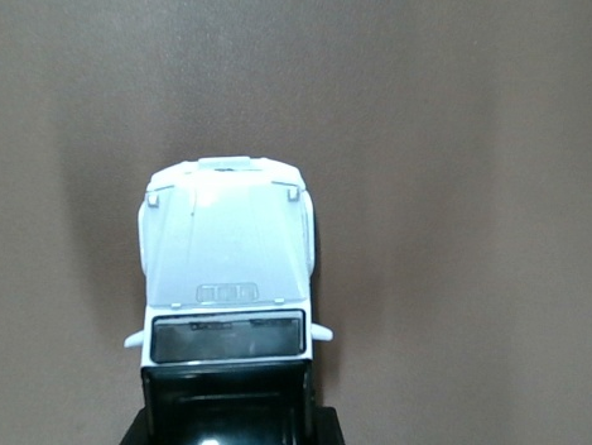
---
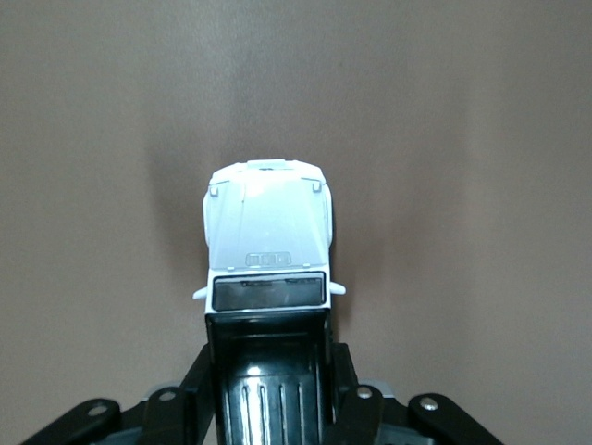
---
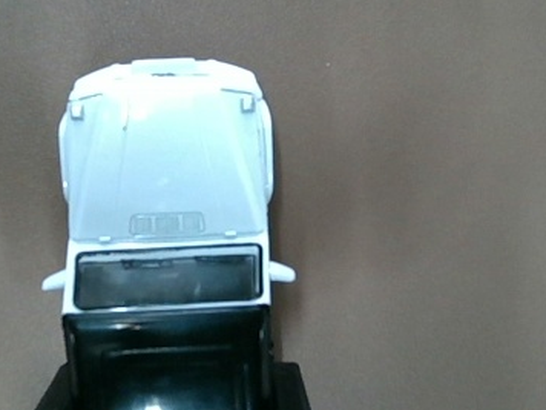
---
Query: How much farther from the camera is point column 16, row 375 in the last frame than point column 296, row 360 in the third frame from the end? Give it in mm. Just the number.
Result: 49
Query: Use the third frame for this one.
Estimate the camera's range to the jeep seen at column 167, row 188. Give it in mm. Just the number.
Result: 132
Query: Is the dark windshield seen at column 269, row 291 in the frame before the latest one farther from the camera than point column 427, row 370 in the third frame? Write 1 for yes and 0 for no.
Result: 0
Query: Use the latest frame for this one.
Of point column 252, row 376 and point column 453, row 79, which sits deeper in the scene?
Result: point column 453, row 79
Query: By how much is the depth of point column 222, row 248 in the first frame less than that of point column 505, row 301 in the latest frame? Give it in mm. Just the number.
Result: 55
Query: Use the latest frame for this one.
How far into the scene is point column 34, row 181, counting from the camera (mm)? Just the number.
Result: 161
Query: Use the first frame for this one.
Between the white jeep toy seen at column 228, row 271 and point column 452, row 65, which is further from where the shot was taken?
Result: point column 452, row 65
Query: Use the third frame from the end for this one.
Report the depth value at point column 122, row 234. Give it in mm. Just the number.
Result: 161
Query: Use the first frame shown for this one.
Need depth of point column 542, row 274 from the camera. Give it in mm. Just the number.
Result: 176
